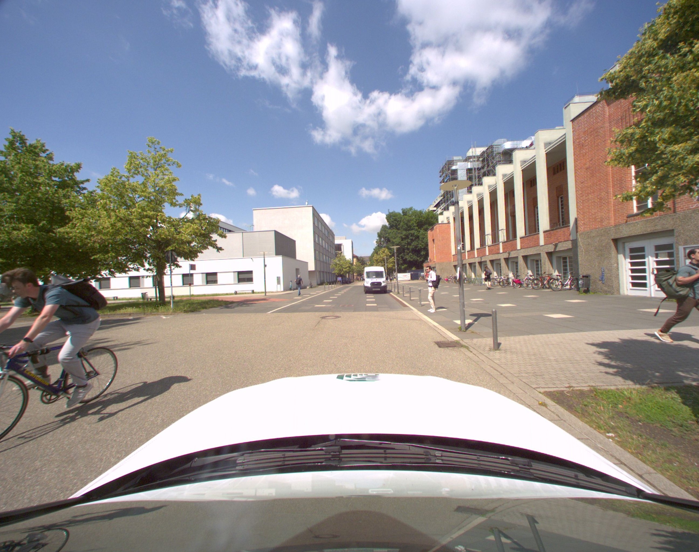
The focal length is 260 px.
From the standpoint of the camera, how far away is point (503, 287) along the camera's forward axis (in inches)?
797

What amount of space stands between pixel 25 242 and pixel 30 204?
6.22 ft

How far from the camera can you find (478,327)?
22.8 feet

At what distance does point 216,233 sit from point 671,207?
20.9 m

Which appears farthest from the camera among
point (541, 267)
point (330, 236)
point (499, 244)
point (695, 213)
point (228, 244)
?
point (330, 236)

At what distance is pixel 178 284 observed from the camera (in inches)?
1324

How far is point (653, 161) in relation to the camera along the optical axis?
2298 mm

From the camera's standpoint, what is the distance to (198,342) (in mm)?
6387

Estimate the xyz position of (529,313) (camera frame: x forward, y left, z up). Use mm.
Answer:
(8494, -5685, -1246)

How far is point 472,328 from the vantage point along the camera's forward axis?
6.88 meters

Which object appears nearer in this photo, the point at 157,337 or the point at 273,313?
the point at 157,337

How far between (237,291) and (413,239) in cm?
4893

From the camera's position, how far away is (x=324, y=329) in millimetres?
7565

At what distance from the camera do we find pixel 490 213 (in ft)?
107

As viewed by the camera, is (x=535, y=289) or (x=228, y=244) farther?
(x=228, y=244)

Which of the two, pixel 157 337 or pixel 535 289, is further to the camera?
pixel 535 289

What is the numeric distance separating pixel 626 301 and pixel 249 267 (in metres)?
33.2

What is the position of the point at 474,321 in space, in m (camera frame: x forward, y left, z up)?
(7.80, -3.59, -1.40)

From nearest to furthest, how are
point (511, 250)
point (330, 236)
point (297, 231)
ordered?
point (511, 250) → point (297, 231) → point (330, 236)

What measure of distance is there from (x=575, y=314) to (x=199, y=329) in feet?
37.4

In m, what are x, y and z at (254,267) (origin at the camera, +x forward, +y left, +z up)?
(33.08, 12.60, 0.87)

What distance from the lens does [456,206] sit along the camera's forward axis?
6.89m

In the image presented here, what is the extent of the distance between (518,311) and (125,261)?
17232 millimetres
